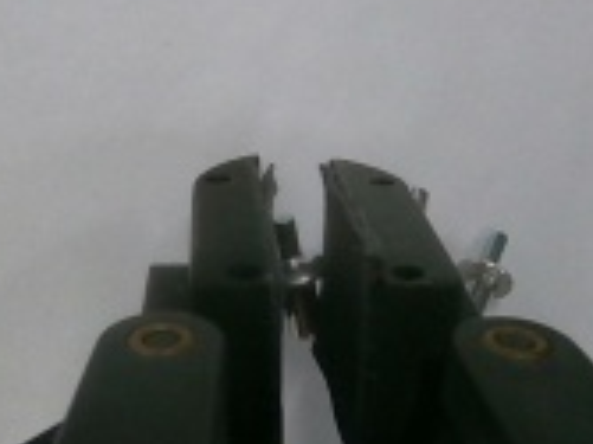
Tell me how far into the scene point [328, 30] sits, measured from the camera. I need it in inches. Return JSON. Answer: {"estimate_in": 5.1}
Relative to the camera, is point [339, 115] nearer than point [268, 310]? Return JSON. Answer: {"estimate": false}
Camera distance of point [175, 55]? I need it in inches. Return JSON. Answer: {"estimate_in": 4.9}
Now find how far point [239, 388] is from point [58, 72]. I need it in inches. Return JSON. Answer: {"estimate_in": 2.4}
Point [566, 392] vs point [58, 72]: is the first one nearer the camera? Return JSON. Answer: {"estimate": true}
